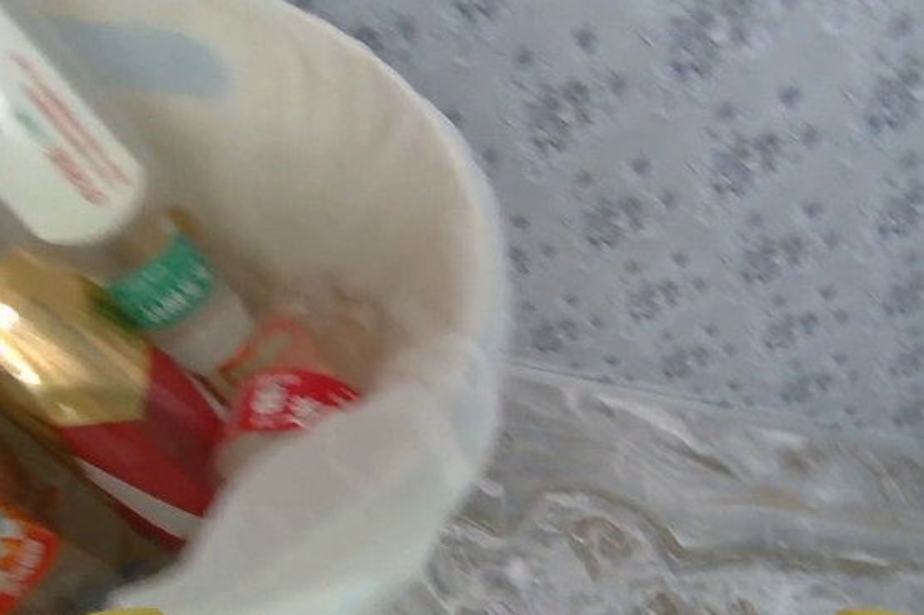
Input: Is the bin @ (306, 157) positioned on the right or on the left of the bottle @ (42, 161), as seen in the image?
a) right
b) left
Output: a) right
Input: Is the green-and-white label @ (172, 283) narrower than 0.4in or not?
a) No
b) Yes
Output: a) No
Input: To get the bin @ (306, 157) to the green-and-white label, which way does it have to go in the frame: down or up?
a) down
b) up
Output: a) down
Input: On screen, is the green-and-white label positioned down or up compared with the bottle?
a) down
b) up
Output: a) down
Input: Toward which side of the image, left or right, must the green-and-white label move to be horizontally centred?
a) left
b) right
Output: b) right
